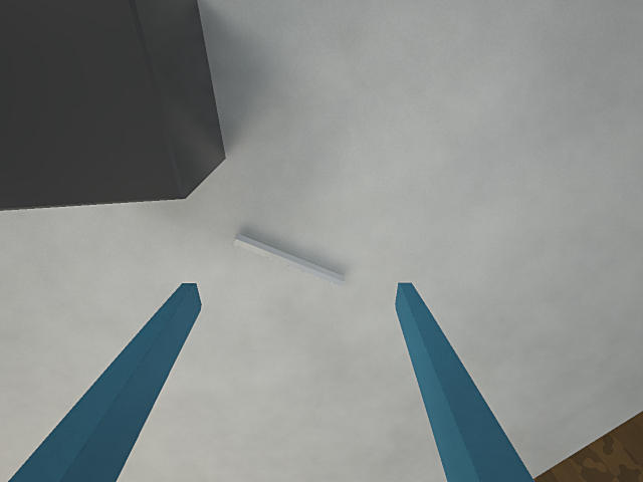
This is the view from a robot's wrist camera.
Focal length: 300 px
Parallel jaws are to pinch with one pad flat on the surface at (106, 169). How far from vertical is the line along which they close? Approximately 0 degrees
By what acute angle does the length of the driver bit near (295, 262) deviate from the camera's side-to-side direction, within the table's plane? Approximately 27 degrees
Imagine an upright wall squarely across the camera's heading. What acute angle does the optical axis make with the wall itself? Approximately 27 degrees
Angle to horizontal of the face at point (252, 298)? Approximately 0 degrees
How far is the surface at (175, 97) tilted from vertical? Approximately 0 degrees
